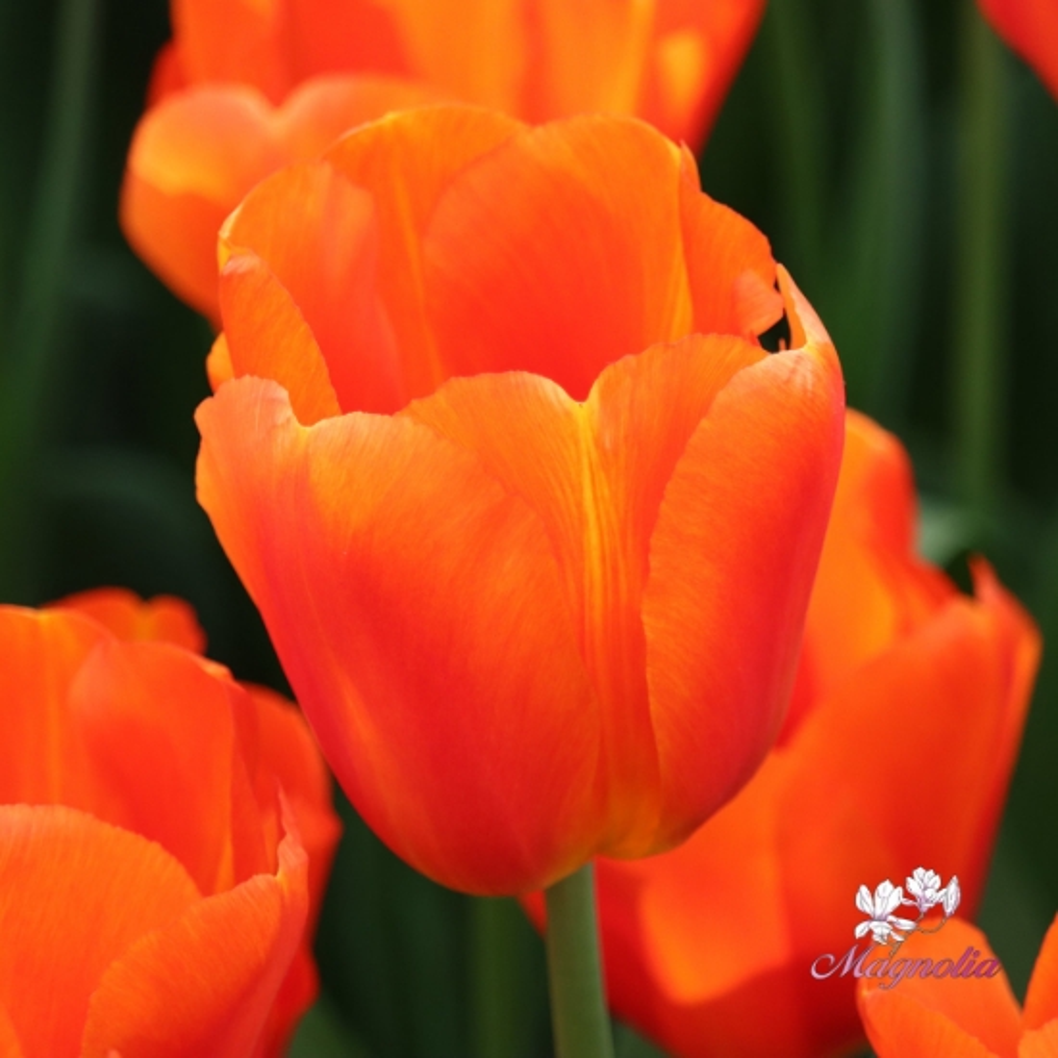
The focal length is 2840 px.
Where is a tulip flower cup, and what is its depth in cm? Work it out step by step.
Location: (522, 481)
Edge pixels: (447, 112), (585, 862)
Apparent span = √((585 − 447)² + (862 − 112)²) = 763 px
Actual span ≈ 6.8 cm
Depth = focal length × actual span / apparent span = 2840 × 6.8 / 763 = 25.3 cm
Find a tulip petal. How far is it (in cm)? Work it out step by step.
Location: (739, 568)
Edge pixels: (678, 841), (801, 299)
Apparent span = √((801 − 678)² + (841 − 299)²) = 556 px
Actual span ≈ 4.9 cm
Depth = focal length × actual span / apparent span = 2840 × 4.9 / 556 = 25.0 cm
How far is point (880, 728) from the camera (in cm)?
32.1
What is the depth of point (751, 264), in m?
0.262
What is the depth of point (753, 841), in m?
0.328
